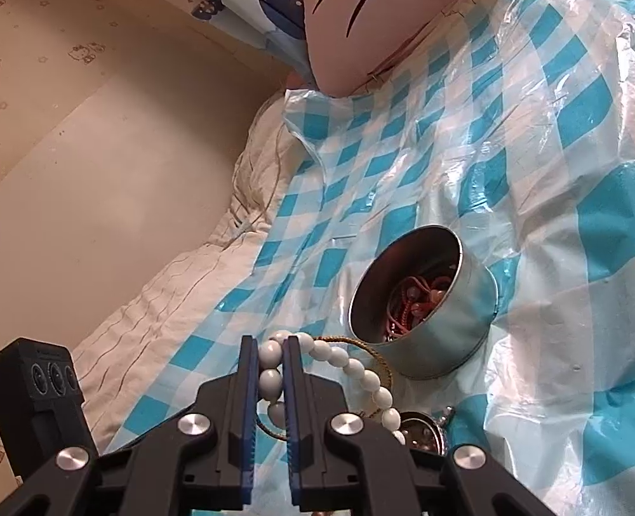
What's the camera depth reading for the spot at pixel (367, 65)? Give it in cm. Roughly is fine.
86

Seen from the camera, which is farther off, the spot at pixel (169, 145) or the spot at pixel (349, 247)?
spot at pixel (169, 145)

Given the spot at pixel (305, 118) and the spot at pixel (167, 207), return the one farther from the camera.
spot at pixel (167, 207)

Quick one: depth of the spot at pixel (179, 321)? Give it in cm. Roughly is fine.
57

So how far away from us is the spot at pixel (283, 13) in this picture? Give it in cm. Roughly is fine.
92

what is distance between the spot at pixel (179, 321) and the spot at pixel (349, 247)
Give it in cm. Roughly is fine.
29

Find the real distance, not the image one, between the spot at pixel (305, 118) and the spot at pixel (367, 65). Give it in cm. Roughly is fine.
23

